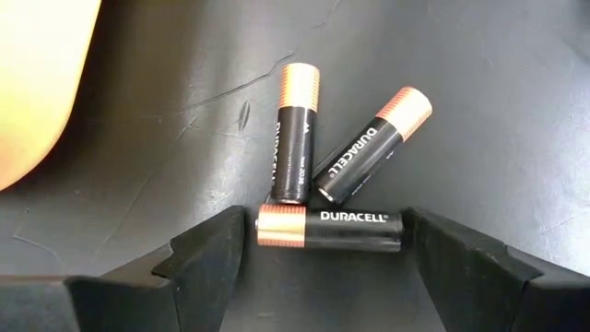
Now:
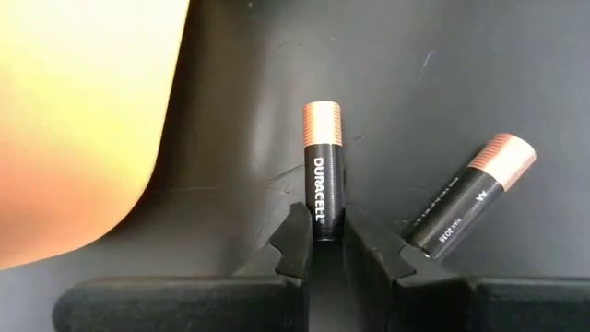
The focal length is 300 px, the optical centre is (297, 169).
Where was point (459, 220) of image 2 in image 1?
[360, 165]
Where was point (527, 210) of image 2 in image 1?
[423, 160]
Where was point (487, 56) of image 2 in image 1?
[399, 14]
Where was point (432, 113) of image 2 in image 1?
[345, 65]
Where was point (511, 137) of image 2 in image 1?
[412, 91]
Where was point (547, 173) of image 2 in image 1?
[442, 127]
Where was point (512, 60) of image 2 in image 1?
[421, 20]
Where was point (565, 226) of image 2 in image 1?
[453, 174]
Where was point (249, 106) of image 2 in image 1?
[161, 45]
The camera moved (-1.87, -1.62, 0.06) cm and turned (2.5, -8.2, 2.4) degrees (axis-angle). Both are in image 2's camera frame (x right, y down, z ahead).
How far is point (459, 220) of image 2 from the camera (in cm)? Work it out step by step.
Match in image 1: (360, 165)
Lens distortion: small
With the camera's turn undone = (360, 165) rotated by (-2.5, 8.2, -2.4) degrees = (407, 175)
Disparity in x = 407 - 459 = -52 px
Pixels from centre = 407 - 297 = 110 px
Depth = (focal length * move right - pixels from centre * move ahead) / disparity = (300 * (-1.87) - 110 * 0.06) / (-52) = (-561 - 6.6) / (-52) = -567.6 / (-52) = 10.9 cm
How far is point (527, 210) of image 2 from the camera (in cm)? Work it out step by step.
Match in image 1: (423, 160)
Lens distortion: small
With the camera's turn undone = (423, 160) rotated by (-2.5, 8.2, -2.4) degrees = (477, 166)
Disparity in x = 477 - 527 = -50 px
Pixels from centre = 477 - 297 = 180 px
Depth = (focal length * move right - pixels from centre * move ahead) / disparity = (300 * (-1.87) - 180 * 0.06) / (-50) = (-561 - 10.8) / (-50) = -571.8 / (-50) = 11.4 cm
